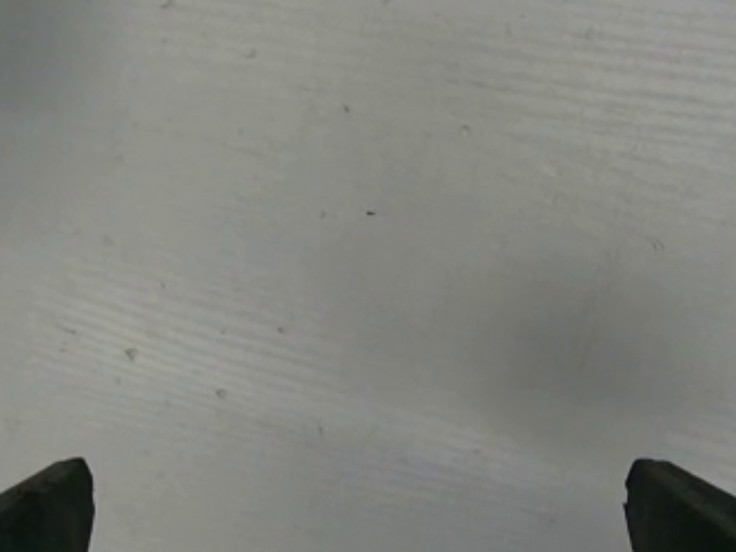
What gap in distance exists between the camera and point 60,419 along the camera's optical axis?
0.924ft

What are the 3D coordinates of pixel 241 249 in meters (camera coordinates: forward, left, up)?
(0.263, 0.037, 0.007)

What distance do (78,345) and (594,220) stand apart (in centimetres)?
16.0

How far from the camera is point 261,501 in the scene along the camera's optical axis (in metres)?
0.27

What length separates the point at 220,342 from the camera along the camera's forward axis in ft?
0.88

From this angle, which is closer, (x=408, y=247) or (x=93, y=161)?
(x=408, y=247)

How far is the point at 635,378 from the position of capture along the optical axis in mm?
239

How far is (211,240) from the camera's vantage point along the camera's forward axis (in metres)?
0.27

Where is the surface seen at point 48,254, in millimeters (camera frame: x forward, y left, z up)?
(278, 100, 6)

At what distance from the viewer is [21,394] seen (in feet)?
0.93

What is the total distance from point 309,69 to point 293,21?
0.01 metres

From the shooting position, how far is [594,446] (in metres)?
0.24

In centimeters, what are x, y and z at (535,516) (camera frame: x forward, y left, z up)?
(24.8, -4.7, -6.8)

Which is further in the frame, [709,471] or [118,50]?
[118,50]

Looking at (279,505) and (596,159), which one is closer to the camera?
(596,159)

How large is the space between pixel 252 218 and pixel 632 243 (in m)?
0.11

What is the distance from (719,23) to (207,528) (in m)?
0.20

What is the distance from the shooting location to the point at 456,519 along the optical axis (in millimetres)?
254

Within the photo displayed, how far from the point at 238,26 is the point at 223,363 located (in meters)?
0.10

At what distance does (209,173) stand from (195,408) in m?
0.07

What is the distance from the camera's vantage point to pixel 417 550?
257mm
